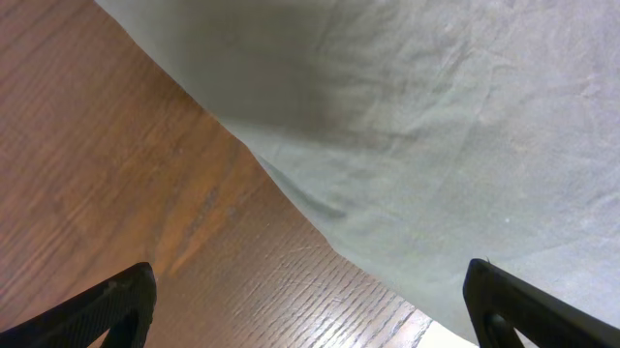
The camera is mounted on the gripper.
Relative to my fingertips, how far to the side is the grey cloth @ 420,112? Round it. right by 7cm
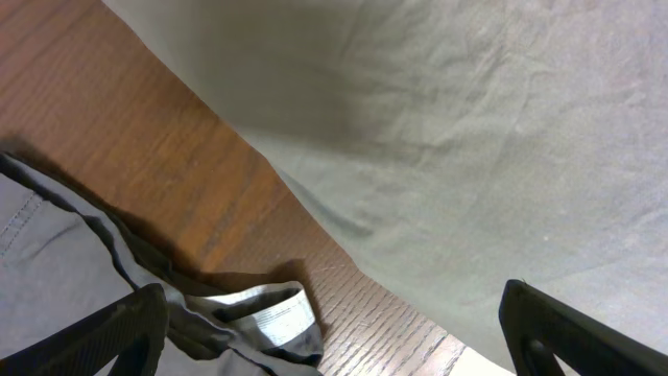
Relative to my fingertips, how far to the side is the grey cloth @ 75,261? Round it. left by 19cm
